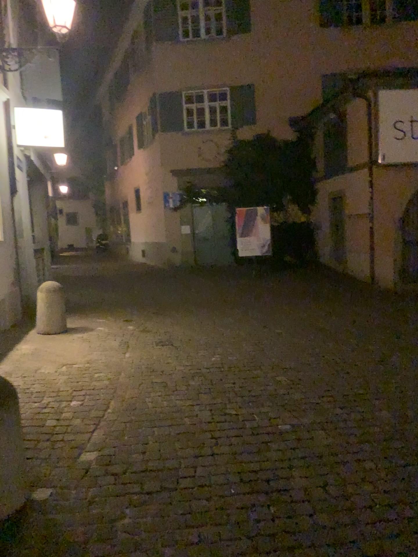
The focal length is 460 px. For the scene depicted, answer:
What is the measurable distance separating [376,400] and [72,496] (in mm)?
2491

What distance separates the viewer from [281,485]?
2574 mm

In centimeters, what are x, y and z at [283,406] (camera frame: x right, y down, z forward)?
(60, 107, 368)

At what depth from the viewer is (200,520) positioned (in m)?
2.27

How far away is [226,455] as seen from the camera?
2.92 metres

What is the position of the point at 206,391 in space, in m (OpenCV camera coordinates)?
(-0.01, 1.03, 4.00)

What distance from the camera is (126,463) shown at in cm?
281

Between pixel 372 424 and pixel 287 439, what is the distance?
703 millimetres

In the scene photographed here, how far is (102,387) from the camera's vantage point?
409cm

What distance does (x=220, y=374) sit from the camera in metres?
4.43

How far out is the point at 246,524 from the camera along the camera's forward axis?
2.24 meters

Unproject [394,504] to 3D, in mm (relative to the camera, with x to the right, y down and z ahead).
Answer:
(973, 1217, 2424)

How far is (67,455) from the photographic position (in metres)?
2.92

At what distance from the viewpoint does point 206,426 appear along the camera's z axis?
333 centimetres

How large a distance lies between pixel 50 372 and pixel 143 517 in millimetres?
2555
